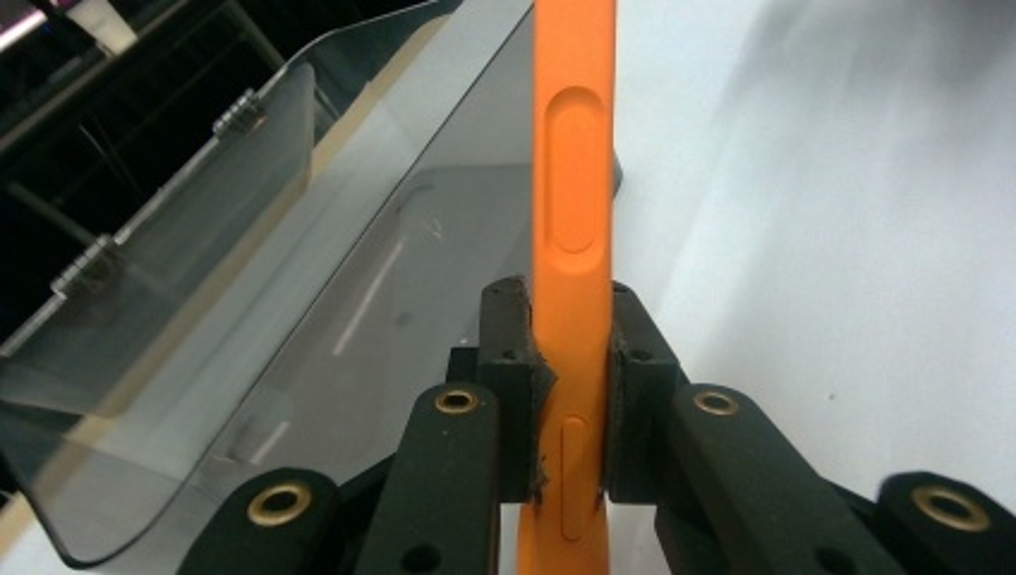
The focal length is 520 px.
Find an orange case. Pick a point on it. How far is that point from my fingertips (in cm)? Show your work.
Where the fingertips would meet: at (552, 322), depth ≈ 11.4 cm
Orange case: at (561, 528), depth ≈ 8.7 cm
Forward = object depth − fingertip depth = 8.7 − 11.4 = -2.7 cm
Right of the fingertips ≈ -0.1 cm
Down from the fingertips ≈ 3.3 cm
Total distance = √(forward² + right² + down²) = √((-2.7)² + (-0.1)² + 3.3²) = 4.3 cm
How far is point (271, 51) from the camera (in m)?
1.588
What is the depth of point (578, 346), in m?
0.084
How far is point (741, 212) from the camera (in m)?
0.213
